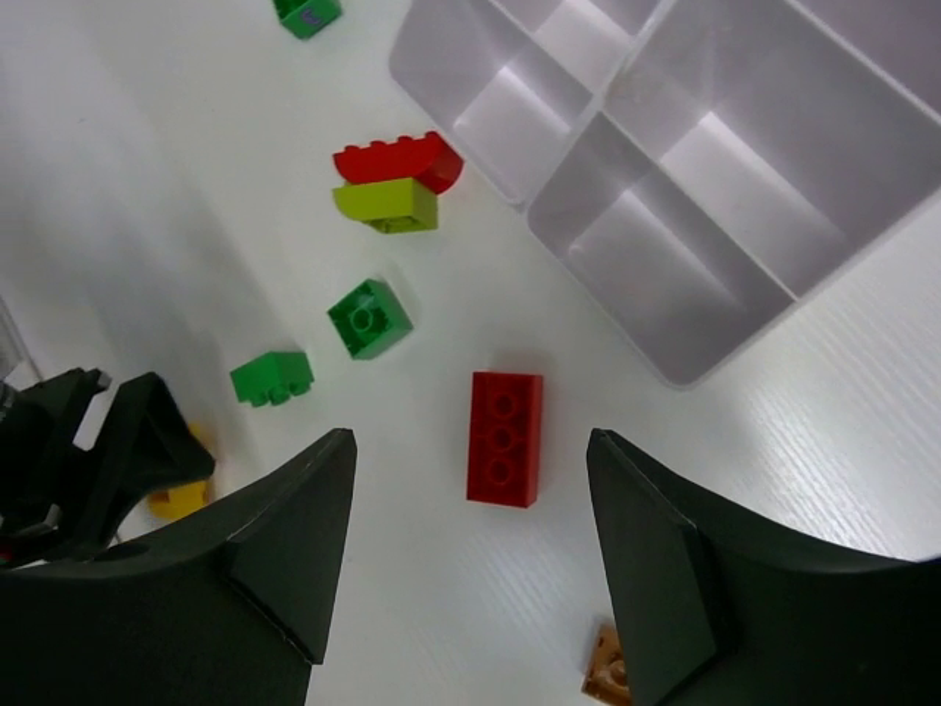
How far to the left or right of where the gripper is pointing is the small red studded plastic brick near (x=507, y=397)?

right by 1.7 centimeters

Distance from the jaw tips to the green brick near (x=305, y=25) along the approach axis?

29.0 centimeters

To get my fingers lined up with the green brick near (x=305, y=25), which way and how far do I move sideways?

left by 9.8 centimeters

Are the gripper fingertips closer than 30 centimeters to the white translucent plastic compartment tray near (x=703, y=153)?

yes

Sideways distance, fingertips to the green lego near (x=371, y=319)?

left by 5.4 centimeters

The green lego near (x=371, y=319) is how far from the camera?

30.7 centimeters

If the hand keeps moving straight where it points, how far until the fingertips are level with the small red studded plastic brick near (x=507, y=397)?

9.0 centimeters

